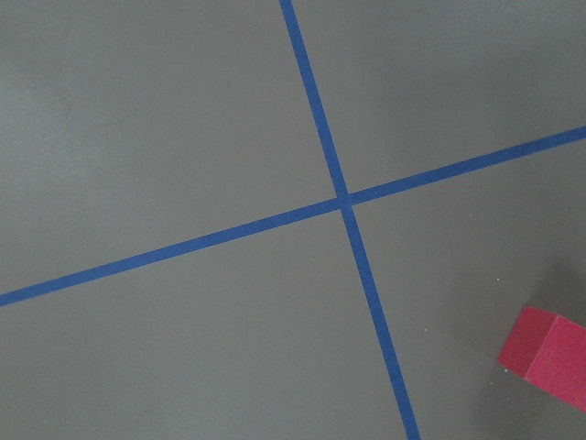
1. What depth does the camera see the point at (290, 263) at?
14.1 inches
2. How far away from the viewer does the red block at (548, 358) sit?
11.4 inches
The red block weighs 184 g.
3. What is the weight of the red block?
184 g
4. For the log: distance between the red block at (548, 358) and the point at (67, 22)?
18.8 inches
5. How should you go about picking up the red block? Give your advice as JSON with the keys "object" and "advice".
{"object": "red block", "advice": "Move to centre it in view first, then align the jaws with two opposite flat sides and close them gently."}
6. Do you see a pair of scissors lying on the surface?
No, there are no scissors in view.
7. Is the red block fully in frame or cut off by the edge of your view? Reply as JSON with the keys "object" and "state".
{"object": "red block", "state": "cut off by the edge of the view"}
